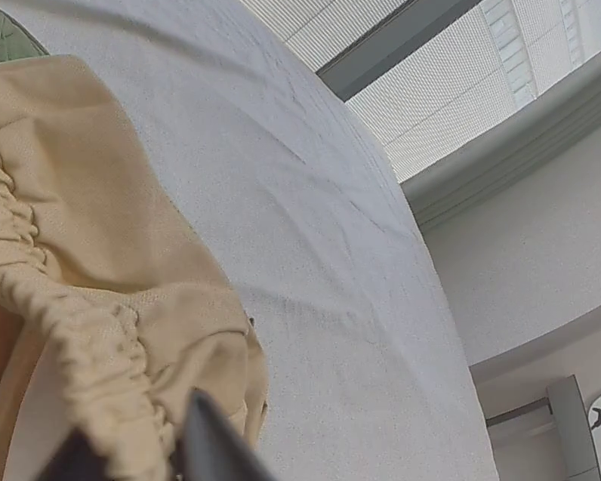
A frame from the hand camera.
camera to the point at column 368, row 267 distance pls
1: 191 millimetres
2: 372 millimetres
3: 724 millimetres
3: 724 millimetres
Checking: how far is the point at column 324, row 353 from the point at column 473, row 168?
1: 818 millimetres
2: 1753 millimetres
2: 1753 millimetres
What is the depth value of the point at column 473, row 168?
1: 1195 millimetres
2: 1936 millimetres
2: 1936 millimetres
